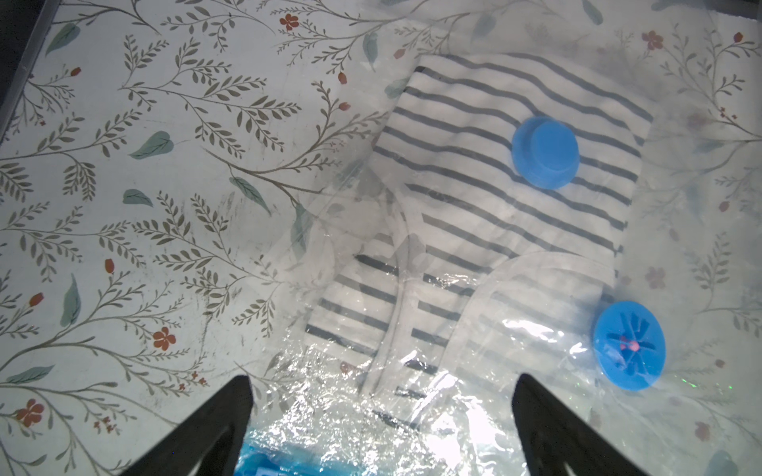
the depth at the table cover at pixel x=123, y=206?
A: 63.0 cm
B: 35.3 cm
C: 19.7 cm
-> C
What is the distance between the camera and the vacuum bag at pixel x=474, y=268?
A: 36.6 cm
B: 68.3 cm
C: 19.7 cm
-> C
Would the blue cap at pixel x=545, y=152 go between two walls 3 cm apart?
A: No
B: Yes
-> A
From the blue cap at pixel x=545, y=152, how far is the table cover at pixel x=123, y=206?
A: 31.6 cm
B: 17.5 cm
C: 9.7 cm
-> A
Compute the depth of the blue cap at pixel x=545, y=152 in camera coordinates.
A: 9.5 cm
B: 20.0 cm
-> B
